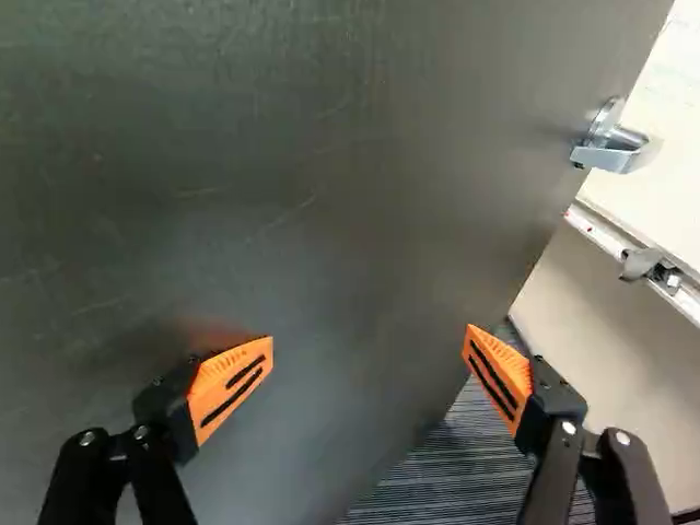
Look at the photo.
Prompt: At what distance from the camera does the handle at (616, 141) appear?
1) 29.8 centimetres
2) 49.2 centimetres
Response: 1

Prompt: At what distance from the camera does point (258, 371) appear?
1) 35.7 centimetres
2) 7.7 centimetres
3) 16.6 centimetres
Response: 3

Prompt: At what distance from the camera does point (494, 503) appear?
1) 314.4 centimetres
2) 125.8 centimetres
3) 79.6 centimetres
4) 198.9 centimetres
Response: 3

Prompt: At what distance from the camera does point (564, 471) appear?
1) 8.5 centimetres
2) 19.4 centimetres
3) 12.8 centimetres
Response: 1

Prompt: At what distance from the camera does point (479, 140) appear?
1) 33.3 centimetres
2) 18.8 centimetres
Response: 2

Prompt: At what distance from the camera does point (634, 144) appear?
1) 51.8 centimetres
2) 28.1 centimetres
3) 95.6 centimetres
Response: 2

